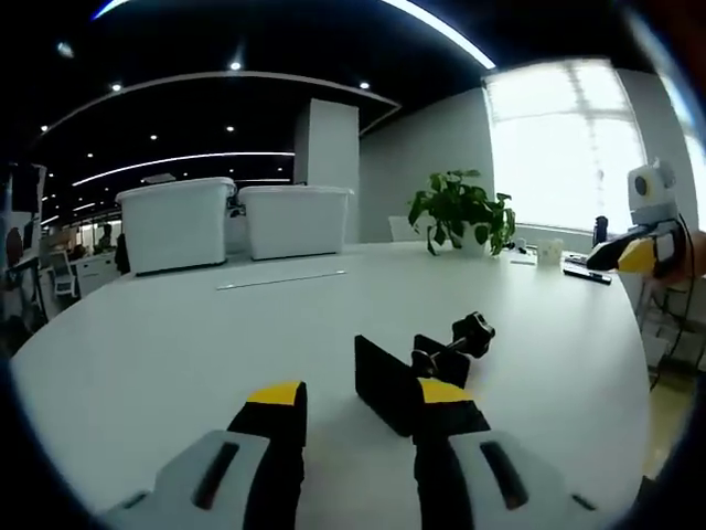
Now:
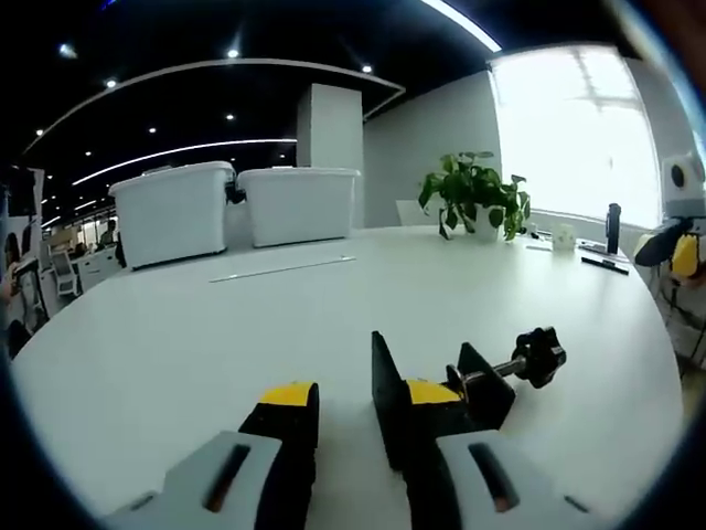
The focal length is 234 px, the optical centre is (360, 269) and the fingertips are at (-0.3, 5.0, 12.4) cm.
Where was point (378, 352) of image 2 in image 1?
[362, 352]
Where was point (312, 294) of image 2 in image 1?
[306, 303]
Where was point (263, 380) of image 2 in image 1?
[255, 380]
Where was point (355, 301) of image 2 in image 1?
[344, 310]
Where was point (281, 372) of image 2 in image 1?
[272, 373]
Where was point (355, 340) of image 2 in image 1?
[342, 341]
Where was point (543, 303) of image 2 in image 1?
[522, 313]
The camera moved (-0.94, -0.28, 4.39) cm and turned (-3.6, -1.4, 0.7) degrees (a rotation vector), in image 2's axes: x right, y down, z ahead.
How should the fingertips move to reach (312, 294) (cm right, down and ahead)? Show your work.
In image 1: (306, 303)
Lens distortion: small
Corrected for the turn = (306, 303) rotated by (3.6, 1.4, -0.7) degrees = (313, 289)
Parallax in y = 289 - 294 = -5 px, too small to triangulate
Depth by eye: about 30.4 cm
Right of the camera = (x - centre x) * depth / focal length = (312 - 360) * 30.4 / 234 = -6.2 cm
Down from the camera = (y - centre y) * depth / focal length = (294 - 269) * 30.4 / 234 = 3.2 cm
From the fingertips = (right, down, depth) - fingertips = (-6.2, 3.2, 30.4) - (-0.3, 5.0, 12.4) = (-5.9, -1.8, 18.0) cm
Would closing now pinch that exact spot? no
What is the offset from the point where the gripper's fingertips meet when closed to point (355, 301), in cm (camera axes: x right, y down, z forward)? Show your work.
In image 1: (344, 310)
Lens distortion: small
Corrected for the turn = (344, 310) rotated by (3.6, 1.4, -0.7) degrees = (350, 295)
Parallax in y = 295 - 301 = -6 px, too small to triangulate
Depth by eye: about 27.8 cm
Right of the camera = (x - centre x) * depth / focal length = (355 - 360) * 27.8 / 234 = -0.6 cm
Down from the camera = (y - centre y) * depth / focal length = (301 - 269) * 27.8 / 234 = 3.8 cm
From the fingertips = (right, down, depth) - fingertips = (-0.6, 3.8, 27.8) - (-0.3, 5.0, 12.4) = (-0.3, -1.2, 15.4) cm
Would closing now pinch that exact spot? no
